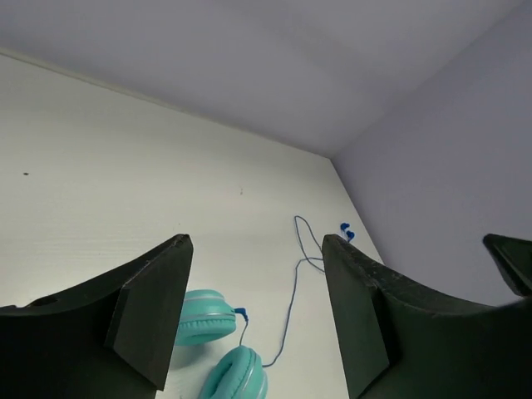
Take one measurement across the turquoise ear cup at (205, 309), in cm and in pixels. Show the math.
Physical size ≈ 6.4 cm
Edge pixels: (205, 289), (205, 342)
Size in pixels = 342 - 289 = 53 px
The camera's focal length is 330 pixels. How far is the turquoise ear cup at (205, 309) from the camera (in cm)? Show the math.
Distance from the camera = focal length · physical size / size in pixels = 330 · 6.4 / 53 = 39.8 cm
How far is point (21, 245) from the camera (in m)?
0.348
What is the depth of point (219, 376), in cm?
37.5
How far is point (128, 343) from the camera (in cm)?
8.6
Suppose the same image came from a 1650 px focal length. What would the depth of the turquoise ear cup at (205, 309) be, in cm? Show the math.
Distance from the camera = focal length · physical size / size in pixels = 1650 · 6.4 / 53 = 199.2 cm
